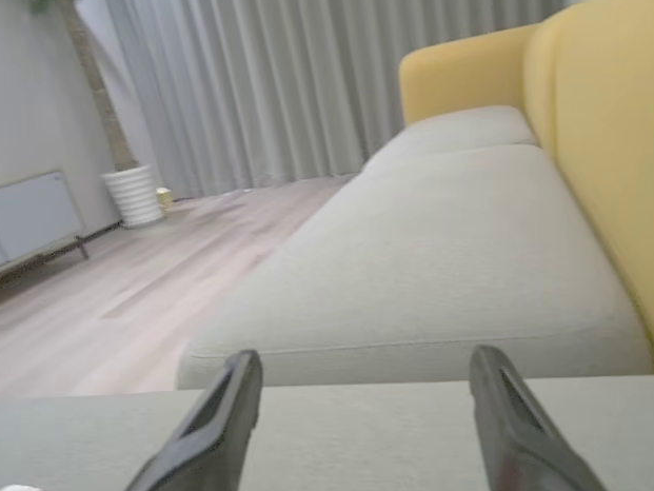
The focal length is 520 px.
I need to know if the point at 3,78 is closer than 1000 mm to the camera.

no

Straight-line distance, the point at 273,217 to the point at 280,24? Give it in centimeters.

149.9 cm

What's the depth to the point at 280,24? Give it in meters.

3.740 m

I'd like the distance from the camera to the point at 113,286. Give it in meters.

2.344 m

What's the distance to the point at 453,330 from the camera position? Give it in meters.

0.537 m

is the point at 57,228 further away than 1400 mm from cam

yes

